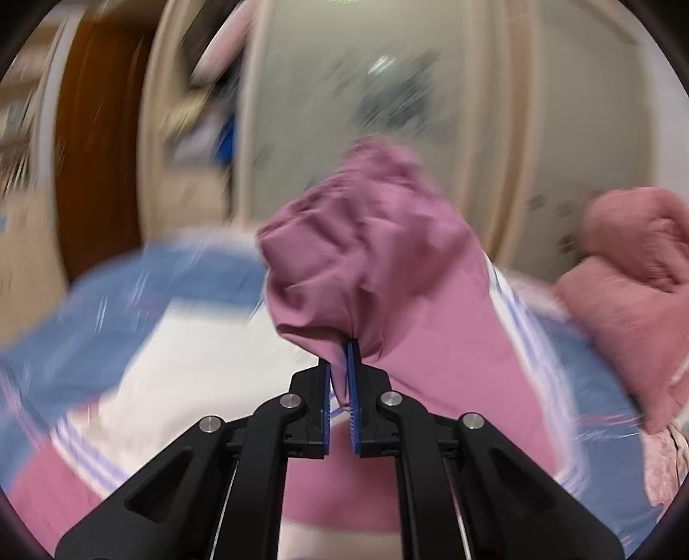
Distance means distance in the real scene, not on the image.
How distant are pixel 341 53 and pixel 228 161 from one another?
60.1cm

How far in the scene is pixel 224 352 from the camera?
0.307 m

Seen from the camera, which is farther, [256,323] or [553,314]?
[553,314]

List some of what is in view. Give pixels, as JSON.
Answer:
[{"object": "pink padded garment", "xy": [637, 293]}]

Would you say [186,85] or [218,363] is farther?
[186,85]

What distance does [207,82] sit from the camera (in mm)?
754

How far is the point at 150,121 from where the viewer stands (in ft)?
2.743

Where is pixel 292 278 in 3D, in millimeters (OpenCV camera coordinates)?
(-21, -1, 114)

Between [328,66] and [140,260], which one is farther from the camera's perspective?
[328,66]

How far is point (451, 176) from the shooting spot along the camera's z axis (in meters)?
0.773

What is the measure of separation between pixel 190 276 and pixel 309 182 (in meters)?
0.538

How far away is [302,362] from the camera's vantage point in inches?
12.80

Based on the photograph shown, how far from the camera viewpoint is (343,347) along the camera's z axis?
0.114 meters

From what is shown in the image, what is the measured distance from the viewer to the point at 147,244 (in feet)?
3.573

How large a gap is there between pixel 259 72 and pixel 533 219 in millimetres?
1137

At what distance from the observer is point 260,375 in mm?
288

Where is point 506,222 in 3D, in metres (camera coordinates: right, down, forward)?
(0.602, -0.209, 0.811)

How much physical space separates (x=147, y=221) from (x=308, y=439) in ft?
4.655
